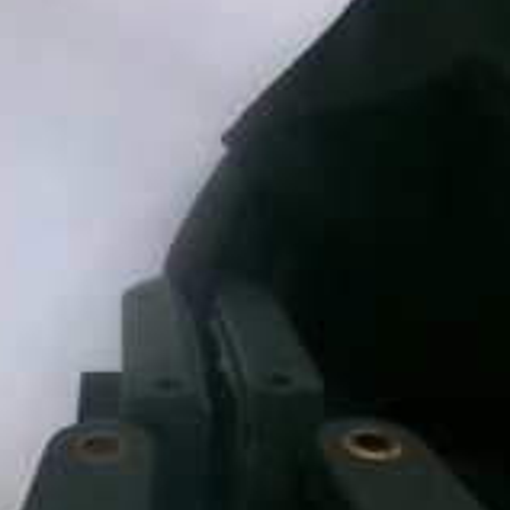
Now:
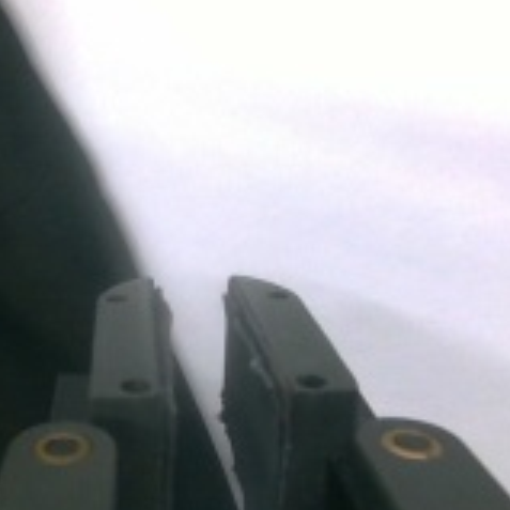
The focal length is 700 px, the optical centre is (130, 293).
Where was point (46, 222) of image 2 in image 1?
out of view
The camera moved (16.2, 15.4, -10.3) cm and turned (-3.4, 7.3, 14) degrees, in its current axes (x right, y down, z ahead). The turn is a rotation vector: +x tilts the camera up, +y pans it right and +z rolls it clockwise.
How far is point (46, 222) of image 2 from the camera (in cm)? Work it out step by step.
Same point in image 1: out of view, so can't triangulate
Depth by eye ≈ 16.3 cm
